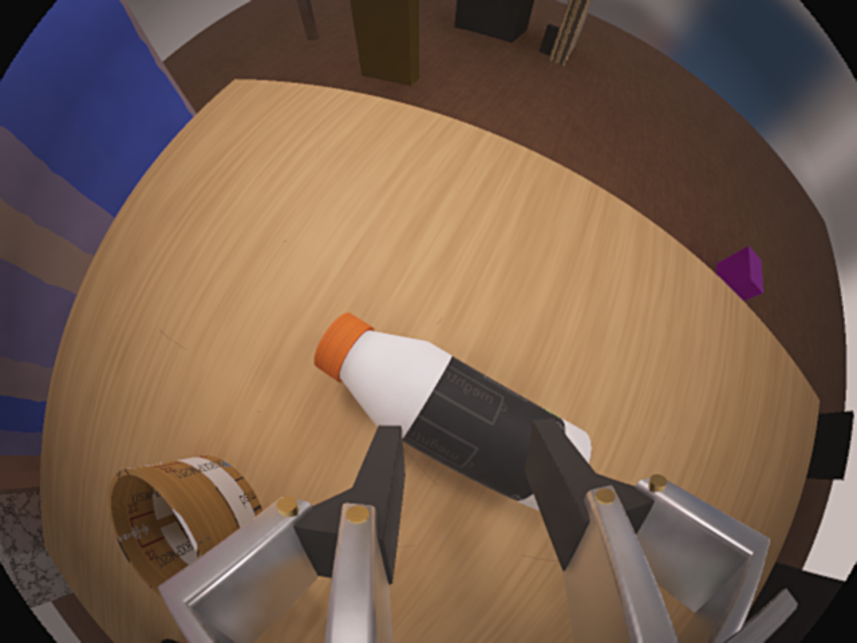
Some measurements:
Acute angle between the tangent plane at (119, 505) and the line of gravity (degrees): 0
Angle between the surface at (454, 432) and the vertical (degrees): 75
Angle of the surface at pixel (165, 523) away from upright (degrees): 0
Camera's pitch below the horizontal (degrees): 77
